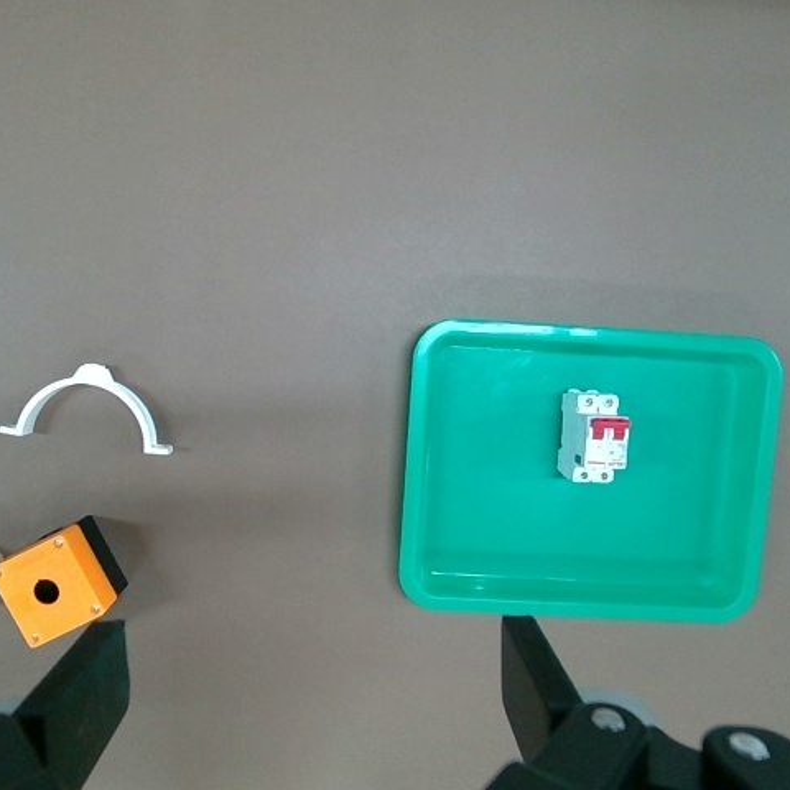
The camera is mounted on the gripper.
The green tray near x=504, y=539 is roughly 0.325 m across.
